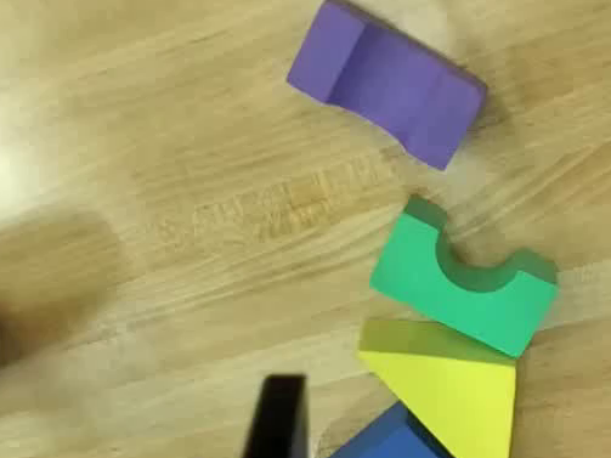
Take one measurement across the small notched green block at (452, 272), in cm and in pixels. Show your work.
True size ≈ 7.6 cm
Endpoints: (387, 241), (546, 317)
Size in pixels = √((546 - 387)² + (317 - 241)²) = 176 px
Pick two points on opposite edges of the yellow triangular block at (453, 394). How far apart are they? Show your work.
True size ≈ 4.8 cm
Endpoints: (422, 424), (498, 353)
Size in pixels = √((498 - 422)² + (424 - 353)²) = 104 px
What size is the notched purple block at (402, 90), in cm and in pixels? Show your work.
True size ≈ 7.6 cm
Endpoints: (305, 35), (469, 129)
Size in pixels = √((469 - 305)² + (129 - 35)²) = 189 px
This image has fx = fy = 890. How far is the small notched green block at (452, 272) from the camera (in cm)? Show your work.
Depth = focal length · true size / size in pixels = 890 · 7.6 / 176 = 38.4 cm
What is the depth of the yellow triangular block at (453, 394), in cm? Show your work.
Depth = focal length · true size / size in pixels = 890 · 4.8 / 104 = 41.1 cm
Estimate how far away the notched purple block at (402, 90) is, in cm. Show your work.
Depth = focal length · true size / size in pixels = 890 · 7.6 / 189 = 35.8 cm
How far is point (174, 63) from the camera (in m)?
0.405
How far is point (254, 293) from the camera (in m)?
0.437
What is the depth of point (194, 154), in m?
0.418
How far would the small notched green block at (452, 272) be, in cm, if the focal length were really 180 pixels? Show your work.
Depth = focal length · true size / size in pixels = 180 · 7.6 / 176 = 7.8 cm
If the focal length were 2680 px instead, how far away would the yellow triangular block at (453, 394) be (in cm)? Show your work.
Depth = focal length · true size / size in pixels = 2680 · 4.8 / 104 = 123.7 cm
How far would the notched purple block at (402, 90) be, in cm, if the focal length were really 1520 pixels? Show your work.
Depth = focal length · true size / size in pixels = 1520 · 7.6 / 189 = 61.1 cm
